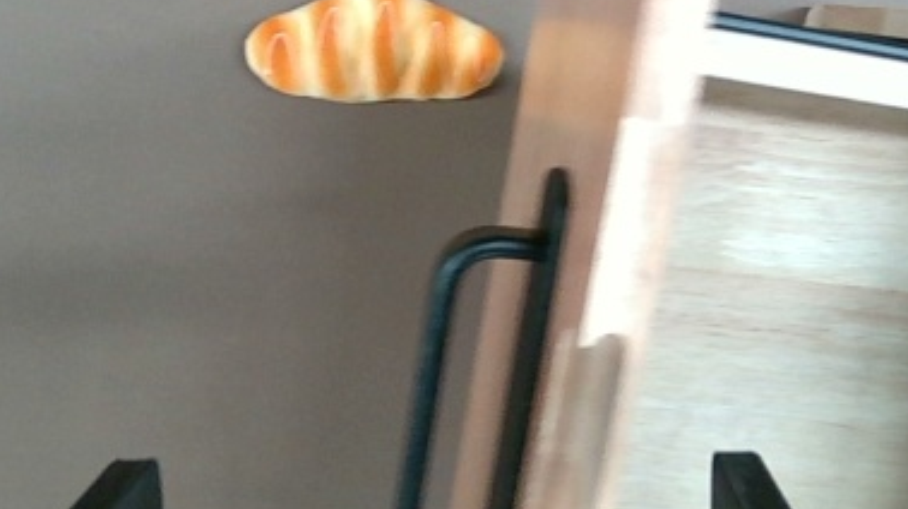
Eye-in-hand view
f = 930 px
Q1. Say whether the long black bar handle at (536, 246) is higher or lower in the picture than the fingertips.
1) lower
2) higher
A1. 2

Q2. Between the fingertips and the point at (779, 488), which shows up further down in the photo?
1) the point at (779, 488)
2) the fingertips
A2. 1

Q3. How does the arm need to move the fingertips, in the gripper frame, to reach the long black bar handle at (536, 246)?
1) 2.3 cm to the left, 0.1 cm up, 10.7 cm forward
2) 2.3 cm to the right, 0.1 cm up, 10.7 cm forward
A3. 2

